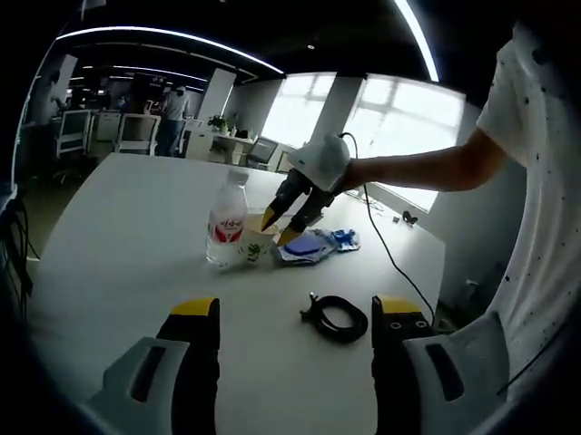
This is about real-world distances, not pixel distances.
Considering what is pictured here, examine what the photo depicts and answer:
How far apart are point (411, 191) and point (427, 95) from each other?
4.882ft

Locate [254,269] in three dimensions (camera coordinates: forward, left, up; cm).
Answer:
(34.5, 7.8, -10.1)

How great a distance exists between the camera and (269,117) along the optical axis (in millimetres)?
4225

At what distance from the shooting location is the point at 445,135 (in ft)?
5.711

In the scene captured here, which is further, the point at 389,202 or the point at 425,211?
the point at 389,202

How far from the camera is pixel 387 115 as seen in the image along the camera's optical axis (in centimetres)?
232.1

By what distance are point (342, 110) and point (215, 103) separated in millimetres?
4025

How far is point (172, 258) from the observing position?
0.277 m

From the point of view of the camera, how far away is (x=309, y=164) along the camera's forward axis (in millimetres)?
242

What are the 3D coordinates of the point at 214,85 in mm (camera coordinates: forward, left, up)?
(4298, 2401, 3861)

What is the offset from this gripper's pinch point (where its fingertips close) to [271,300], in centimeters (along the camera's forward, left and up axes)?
(16.6, 3.7, -8.8)

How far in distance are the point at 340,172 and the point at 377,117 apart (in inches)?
113.19

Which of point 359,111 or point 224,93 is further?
point 224,93

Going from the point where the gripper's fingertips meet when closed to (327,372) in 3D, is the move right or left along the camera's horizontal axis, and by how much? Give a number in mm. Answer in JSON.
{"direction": "right", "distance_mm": 44}

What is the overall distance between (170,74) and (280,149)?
449.7 cm

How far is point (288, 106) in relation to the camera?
12.407ft

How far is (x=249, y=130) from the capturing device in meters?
3.559

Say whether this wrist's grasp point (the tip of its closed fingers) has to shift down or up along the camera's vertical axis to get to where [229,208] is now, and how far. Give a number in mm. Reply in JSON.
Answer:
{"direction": "up", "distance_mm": 61}

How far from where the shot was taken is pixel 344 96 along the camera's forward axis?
2.763 metres

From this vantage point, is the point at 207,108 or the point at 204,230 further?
the point at 207,108

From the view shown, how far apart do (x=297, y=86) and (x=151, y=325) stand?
4.637m

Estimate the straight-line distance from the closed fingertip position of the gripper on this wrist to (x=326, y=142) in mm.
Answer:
187

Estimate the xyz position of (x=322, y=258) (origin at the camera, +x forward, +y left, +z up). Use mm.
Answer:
(474, -68, -108)

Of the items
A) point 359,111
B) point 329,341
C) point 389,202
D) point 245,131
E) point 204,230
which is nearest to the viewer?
point 329,341

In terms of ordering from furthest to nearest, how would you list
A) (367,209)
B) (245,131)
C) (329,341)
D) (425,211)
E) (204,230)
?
(245,131) → (425,211) → (367,209) → (204,230) → (329,341)

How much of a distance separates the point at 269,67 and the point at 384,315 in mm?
5009

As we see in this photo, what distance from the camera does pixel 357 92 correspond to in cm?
259.5
